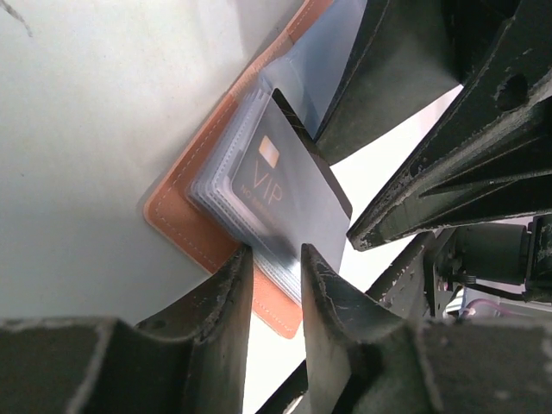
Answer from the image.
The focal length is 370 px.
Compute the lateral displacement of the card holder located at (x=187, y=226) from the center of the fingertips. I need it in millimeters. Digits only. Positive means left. 31
